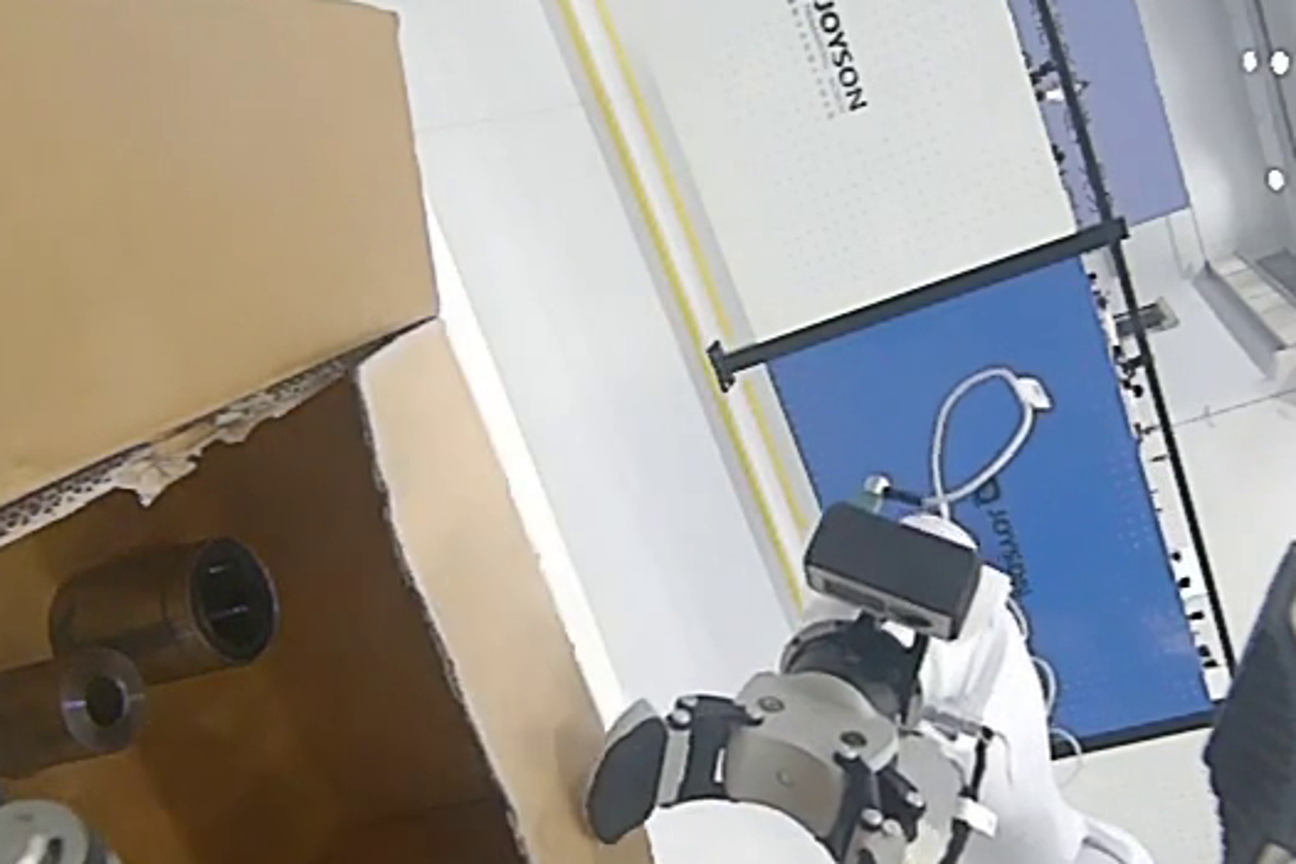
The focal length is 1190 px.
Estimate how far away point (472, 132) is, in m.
2.37
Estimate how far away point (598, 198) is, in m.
2.96
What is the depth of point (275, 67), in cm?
36.8
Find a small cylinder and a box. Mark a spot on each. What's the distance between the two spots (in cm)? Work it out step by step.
Small cylinder: pixel (196, 606), depth: about 43.2 cm
Box: pixel (43, 272), depth: about 27.7 cm
Difference across the image: about 9.6 cm
Depth difference = 43.2 - 27.7 = 15.5 cm
Straight-line distance = sqrt(difference across the image^2 + depth difference^2) = sqrt(9.6^2 + 15.5^2) = 18.2 cm
